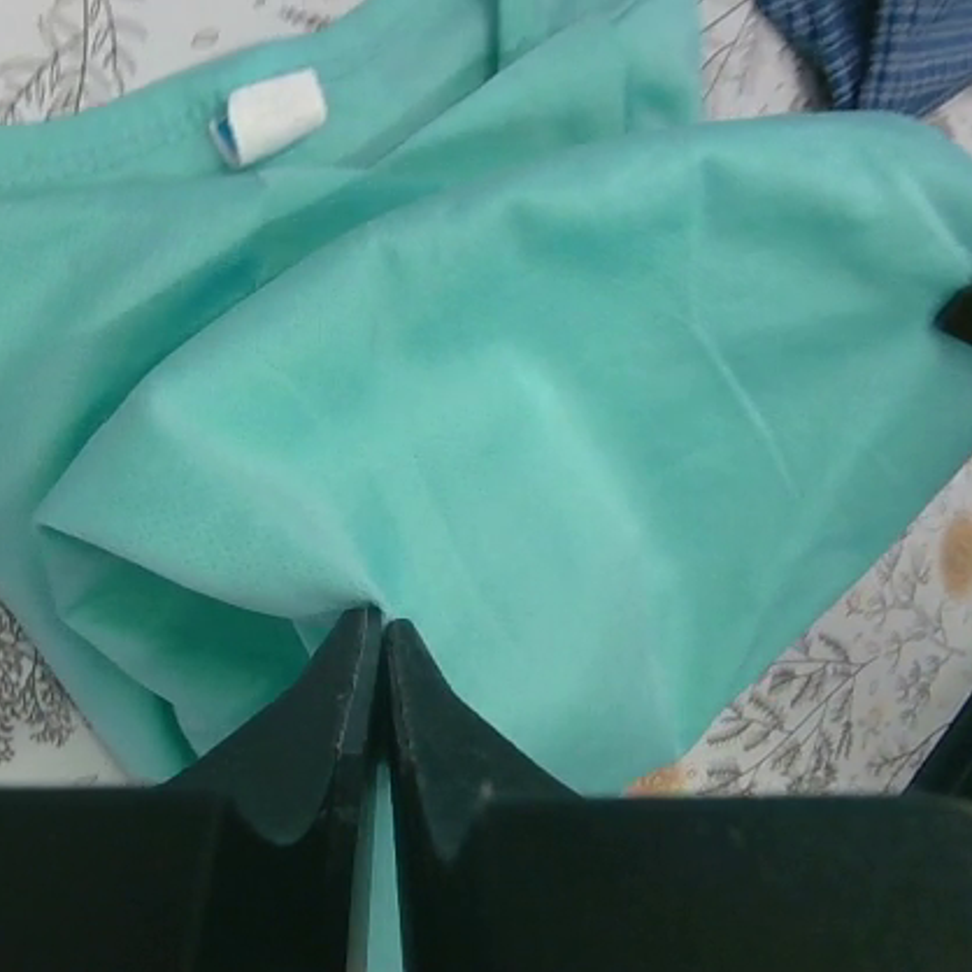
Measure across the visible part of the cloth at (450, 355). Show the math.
Real size ≈ 20.2 cm
Edge pixels: (174, 79), (761, 666)
Size in pixels = √((761 − 174)² + (666 − 79)²) = 830 px
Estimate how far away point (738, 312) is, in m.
0.213
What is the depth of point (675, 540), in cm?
22.0
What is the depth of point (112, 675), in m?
0.204
